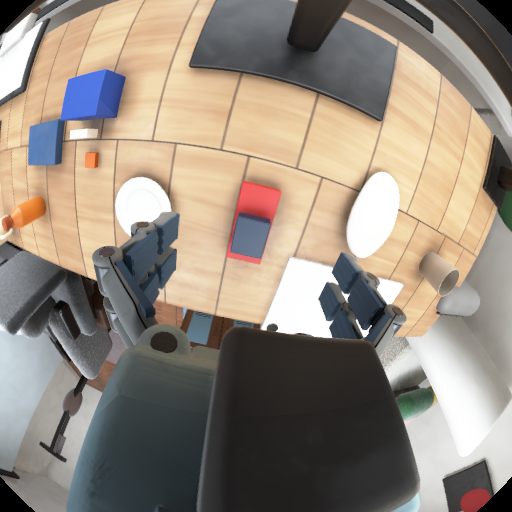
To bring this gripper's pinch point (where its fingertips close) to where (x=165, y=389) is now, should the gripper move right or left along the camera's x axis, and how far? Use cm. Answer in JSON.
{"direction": "left", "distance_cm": 2.0}

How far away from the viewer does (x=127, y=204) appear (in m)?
0.312

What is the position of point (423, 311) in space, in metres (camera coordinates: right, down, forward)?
(0.506, 0.168, 0.453)

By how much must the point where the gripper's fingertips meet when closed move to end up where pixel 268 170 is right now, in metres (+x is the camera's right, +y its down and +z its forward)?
(0.019, -0.136, 0.146)

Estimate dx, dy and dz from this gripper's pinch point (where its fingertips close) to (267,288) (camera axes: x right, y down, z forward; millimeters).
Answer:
(23, 61, 253)

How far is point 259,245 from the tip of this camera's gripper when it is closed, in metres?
0.156

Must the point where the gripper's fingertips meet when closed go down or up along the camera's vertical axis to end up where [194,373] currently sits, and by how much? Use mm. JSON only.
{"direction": "down", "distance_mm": 24}

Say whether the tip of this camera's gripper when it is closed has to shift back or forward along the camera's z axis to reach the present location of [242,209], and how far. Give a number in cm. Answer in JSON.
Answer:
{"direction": "forward", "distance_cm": 15.5}

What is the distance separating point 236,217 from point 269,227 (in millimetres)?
57

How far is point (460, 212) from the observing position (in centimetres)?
30.5

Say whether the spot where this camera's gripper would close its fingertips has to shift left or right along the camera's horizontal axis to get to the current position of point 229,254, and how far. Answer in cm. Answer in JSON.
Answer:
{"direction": "left", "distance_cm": 4.5}

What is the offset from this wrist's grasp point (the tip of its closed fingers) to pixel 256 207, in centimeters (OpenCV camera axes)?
(0.1, -7.7, 15.3)

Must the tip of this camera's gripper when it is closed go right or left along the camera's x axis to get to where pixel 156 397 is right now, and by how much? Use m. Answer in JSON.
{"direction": "left", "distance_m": 0.022}

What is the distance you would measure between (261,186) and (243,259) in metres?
0.126

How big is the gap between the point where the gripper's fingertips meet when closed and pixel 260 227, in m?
0.148

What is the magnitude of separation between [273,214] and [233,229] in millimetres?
67

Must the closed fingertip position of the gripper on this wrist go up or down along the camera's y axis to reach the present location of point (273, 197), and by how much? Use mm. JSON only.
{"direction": "up", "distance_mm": 91}

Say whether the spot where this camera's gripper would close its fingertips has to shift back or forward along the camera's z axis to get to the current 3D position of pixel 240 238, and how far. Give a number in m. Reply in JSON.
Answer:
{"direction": "forward", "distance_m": 0.150}

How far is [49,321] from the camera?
69.2 cm

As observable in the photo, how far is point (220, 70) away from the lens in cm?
21.5
